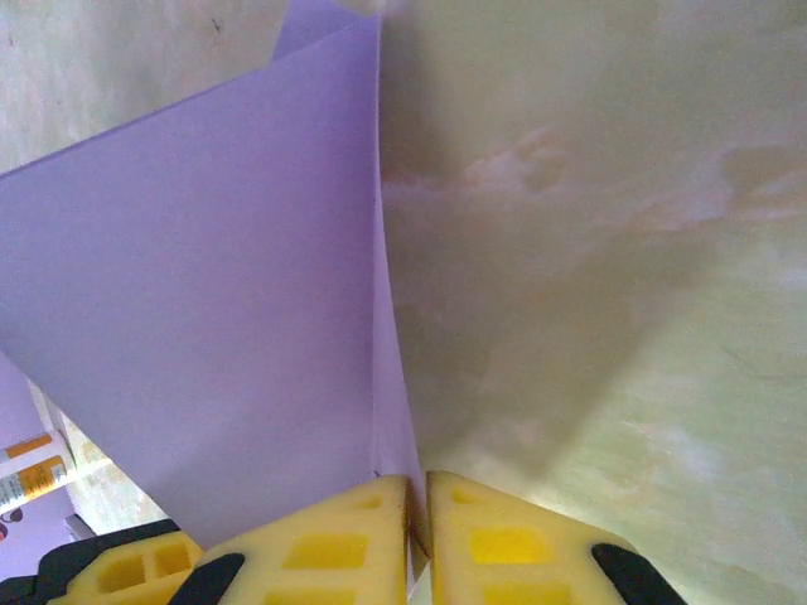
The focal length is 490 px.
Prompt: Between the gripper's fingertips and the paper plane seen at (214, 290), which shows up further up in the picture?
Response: The paper plane seen at (214, 290).

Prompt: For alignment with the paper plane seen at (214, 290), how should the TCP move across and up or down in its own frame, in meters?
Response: Left 0.037 meters; up 0.036 meters.

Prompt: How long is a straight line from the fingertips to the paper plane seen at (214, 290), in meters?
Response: Roughly 0.054 meters.

